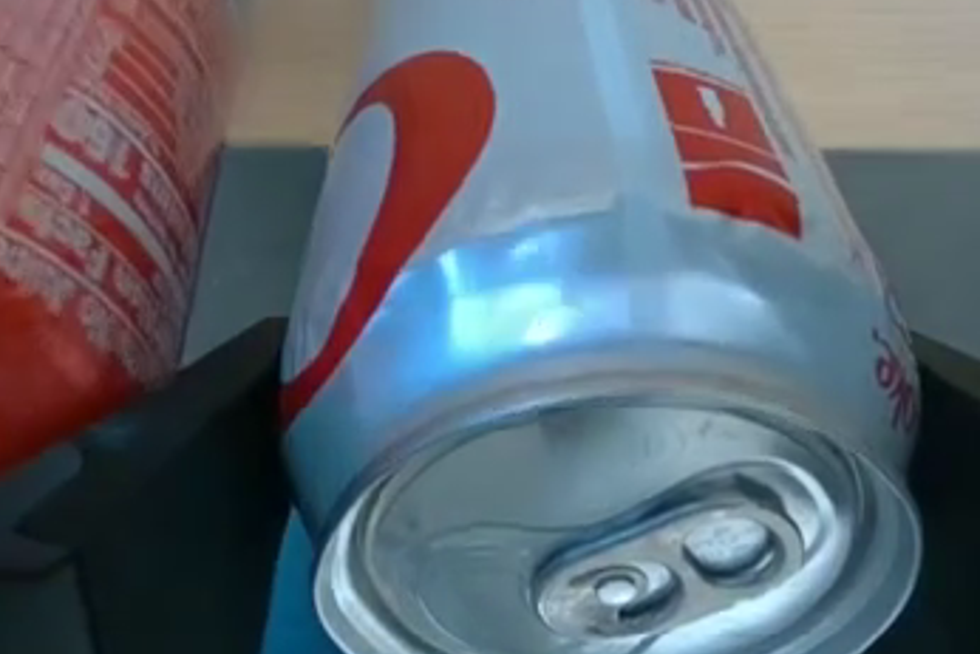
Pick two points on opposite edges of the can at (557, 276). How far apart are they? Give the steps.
Actual size ≈ 5.8 cm
Edge pixels: (301, 276), (879, 276)
Apparent size = 879 − 301 = 578 px
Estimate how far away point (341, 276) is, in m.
0.09
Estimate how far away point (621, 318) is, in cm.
7.8
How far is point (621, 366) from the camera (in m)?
0.08
